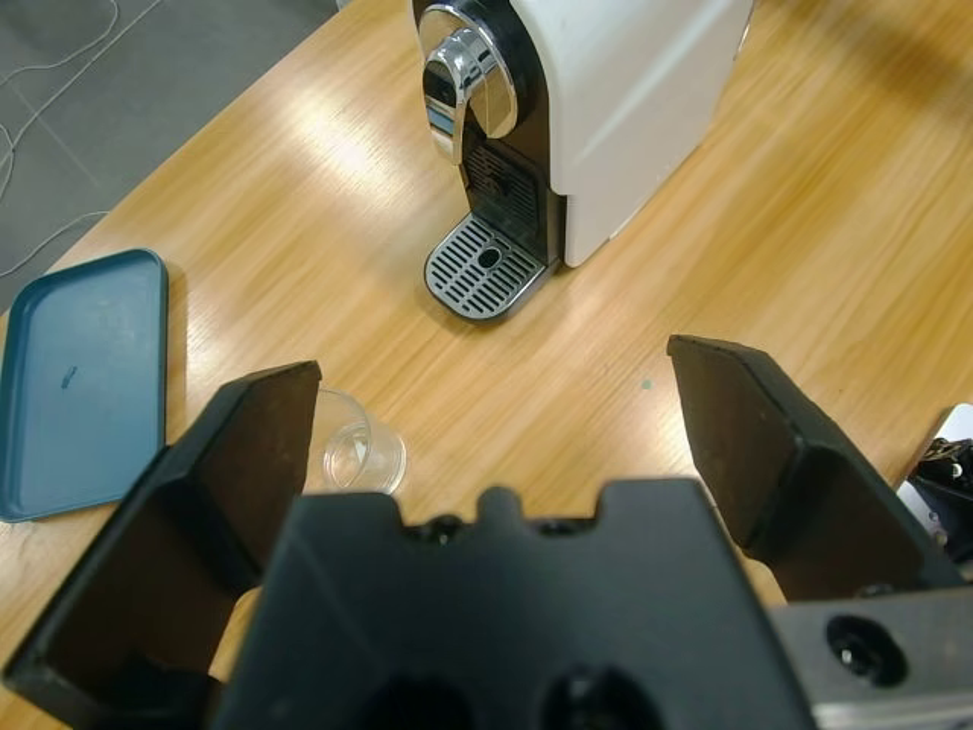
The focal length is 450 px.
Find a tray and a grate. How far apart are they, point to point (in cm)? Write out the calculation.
Tray: at (82, 380), depth ~ 40.7 cm
Grate: at (478, 272), depth ~ 36.2 cm
Difference in the image plane ~ 37.3 cm
Depth difference = 40.7 - 36.2 = 4.5 cm
Distance = sqrt(difference in the image plane**2 + depth difference**2) = sqrt(37.3**2 + 4.5**2) = 37.6 cm
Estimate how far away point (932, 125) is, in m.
0.374
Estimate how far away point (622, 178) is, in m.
0.318
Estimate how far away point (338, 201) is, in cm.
43.0
